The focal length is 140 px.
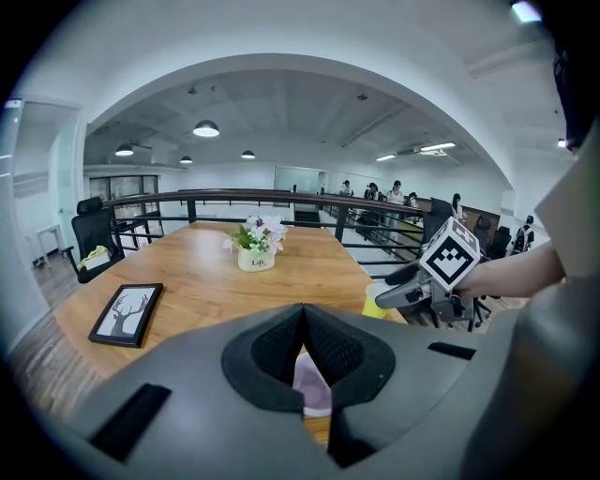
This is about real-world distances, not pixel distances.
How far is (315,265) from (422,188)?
6.275 meters

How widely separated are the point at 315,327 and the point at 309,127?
605.3 centimetres

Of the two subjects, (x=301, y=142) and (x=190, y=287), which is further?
(x=301, y=142)

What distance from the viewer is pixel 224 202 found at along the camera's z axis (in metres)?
5.871

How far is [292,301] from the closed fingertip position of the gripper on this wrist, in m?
0.263

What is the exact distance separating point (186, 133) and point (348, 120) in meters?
5.636

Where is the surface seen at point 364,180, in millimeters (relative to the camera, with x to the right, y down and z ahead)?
(2896, -2628, 5876)

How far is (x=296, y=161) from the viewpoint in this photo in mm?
5562

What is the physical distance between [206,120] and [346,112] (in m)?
3.779

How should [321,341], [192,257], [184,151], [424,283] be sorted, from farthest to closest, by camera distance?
[184,151], [192,257], [424,283], [321,341]

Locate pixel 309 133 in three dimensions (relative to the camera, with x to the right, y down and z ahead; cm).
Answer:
(36.5, -416.6, 488.1)

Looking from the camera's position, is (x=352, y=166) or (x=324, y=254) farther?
(x=352, y=166)

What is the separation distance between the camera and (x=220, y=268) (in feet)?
1.448

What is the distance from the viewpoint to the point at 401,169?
5144 mm

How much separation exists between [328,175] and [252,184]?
328.8 centimetres

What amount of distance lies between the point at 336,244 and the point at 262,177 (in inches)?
228.30

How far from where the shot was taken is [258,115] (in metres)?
3.655

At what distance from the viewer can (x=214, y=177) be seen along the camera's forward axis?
528.0 centimetres

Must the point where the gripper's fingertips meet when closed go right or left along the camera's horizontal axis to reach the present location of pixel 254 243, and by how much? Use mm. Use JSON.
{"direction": "left", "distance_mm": 138}

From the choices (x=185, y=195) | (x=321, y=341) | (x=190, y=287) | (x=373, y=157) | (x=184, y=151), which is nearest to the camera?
(x=321, y=341)

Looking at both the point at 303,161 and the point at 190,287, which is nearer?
the point at 190,287

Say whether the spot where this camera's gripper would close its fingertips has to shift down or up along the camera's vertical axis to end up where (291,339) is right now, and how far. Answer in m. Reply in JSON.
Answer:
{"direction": "down", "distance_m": 0.018}

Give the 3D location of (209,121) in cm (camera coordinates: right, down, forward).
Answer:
(-176.0, -225.8, 198.1)

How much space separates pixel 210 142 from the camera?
4546mm

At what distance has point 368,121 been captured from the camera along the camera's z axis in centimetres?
352.0

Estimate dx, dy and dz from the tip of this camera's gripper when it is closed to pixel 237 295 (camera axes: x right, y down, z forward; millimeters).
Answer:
(-174, 99, 229)

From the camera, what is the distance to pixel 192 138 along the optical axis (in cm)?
392.9
